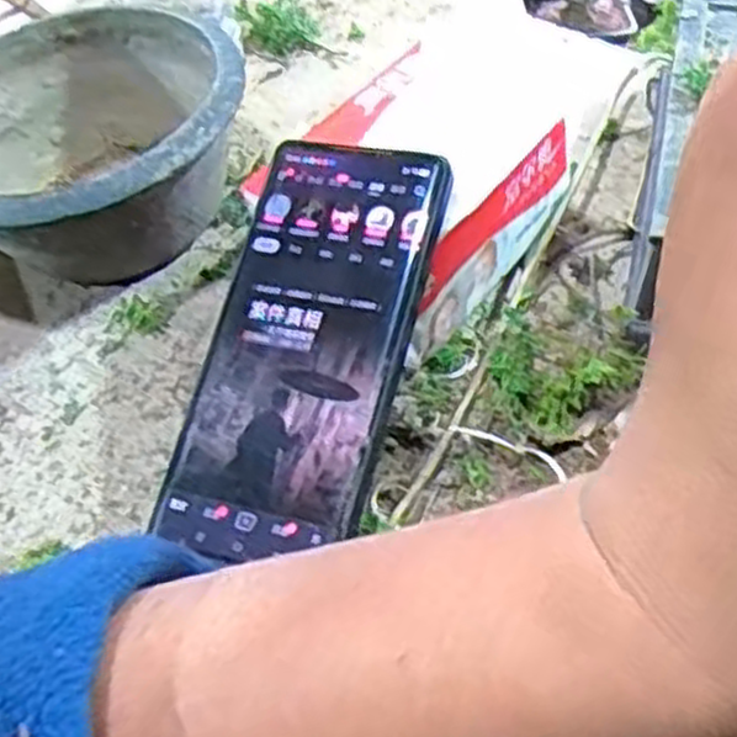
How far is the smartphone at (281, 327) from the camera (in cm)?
36.0
